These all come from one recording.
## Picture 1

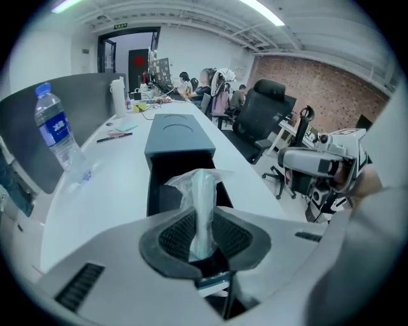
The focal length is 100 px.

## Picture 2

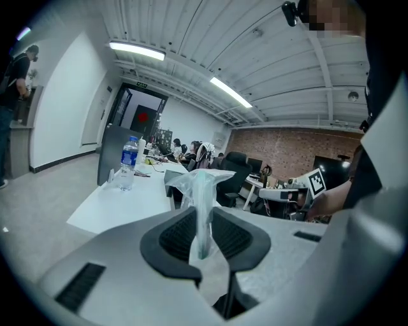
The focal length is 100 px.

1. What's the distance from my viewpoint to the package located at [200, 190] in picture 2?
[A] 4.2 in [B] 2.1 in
A
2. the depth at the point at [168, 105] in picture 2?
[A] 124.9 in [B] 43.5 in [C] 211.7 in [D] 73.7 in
A
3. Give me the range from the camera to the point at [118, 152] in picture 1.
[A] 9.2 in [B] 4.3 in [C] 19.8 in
A
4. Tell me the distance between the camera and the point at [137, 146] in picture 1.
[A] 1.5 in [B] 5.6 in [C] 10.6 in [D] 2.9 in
C
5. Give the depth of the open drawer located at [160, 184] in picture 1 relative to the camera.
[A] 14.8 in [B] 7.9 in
B
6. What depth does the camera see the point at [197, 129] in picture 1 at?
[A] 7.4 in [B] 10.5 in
B
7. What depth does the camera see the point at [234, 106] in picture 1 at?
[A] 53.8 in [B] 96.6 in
B
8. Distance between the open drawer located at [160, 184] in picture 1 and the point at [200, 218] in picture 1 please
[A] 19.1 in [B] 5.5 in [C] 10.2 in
B
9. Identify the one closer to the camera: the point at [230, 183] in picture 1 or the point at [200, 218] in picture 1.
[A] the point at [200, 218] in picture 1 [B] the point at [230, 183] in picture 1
A
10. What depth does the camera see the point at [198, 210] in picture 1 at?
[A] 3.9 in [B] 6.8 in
A
